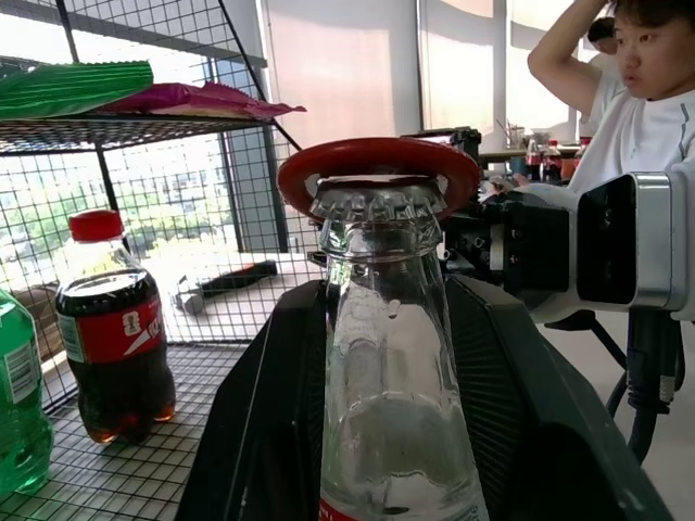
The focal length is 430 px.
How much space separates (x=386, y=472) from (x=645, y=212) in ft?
0.43

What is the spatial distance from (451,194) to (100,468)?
29.3 cm

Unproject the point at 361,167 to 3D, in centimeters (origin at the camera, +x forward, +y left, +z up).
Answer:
(9.0, -0.3, 2.0)

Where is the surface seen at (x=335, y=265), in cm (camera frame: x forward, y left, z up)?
(9.7, 0.3, -0.1)

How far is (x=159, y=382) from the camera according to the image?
297 millimetres

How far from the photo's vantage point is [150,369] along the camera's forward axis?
287 millimetres

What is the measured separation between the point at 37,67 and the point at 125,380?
0.659ft

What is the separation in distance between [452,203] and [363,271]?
27 mm

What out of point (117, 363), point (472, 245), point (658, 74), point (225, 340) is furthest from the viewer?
point (658, 74)

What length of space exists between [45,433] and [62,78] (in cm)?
22.2

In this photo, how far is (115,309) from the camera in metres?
0.26

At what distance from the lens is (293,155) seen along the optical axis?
0.09m

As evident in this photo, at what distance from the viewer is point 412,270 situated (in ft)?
0.31

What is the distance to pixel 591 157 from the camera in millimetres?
918

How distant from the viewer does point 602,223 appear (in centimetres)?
17.0

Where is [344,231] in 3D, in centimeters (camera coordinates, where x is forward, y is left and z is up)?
(9.3, 0.1, 0.6)

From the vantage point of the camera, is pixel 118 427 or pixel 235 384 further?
pixel 118 427

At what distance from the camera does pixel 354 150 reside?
0.276 ft

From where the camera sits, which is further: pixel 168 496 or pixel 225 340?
pixel 225 340

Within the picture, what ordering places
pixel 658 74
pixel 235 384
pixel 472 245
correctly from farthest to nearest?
pixel 658 74, pixel 472 245, pixel 235 384

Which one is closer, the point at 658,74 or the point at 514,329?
the point at 514,329

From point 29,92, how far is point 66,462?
0.25 m

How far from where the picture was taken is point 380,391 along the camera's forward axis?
0.10m
